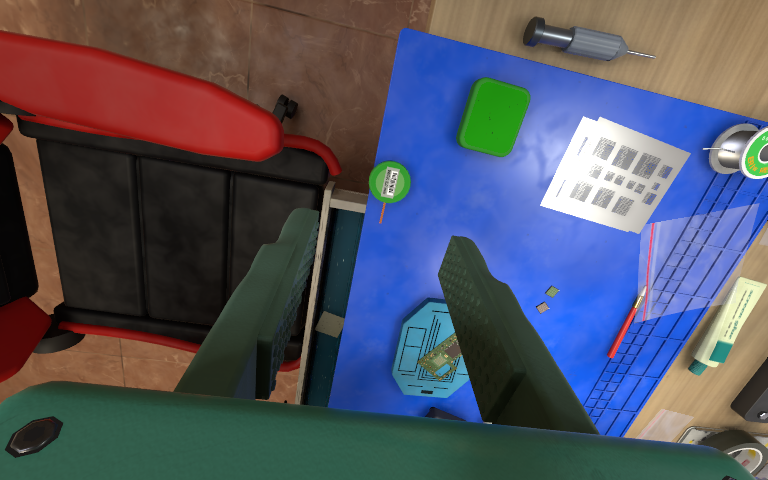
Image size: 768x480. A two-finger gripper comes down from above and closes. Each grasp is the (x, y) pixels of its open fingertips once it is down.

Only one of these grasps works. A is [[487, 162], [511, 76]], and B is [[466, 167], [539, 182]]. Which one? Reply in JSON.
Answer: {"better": "A", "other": "misses"}

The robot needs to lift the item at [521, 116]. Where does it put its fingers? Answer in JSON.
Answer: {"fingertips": [[449, 108], [527, 128]]}

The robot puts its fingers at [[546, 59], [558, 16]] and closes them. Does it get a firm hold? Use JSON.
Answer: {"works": true}

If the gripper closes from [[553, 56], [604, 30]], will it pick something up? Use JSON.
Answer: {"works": false, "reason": "slips"}

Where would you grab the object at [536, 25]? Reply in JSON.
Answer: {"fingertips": [[581, 73], [600, 16]]}

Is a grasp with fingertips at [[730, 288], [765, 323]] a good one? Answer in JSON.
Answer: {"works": false, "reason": "slips"}

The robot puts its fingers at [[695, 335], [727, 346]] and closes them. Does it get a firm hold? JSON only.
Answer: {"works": true}

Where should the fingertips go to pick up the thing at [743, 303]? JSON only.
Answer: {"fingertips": [[694, 321], [732, 352]]}

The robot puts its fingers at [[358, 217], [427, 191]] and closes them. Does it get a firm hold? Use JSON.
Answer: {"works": false, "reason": "slips"}

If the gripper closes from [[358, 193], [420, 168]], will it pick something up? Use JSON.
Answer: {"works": true}

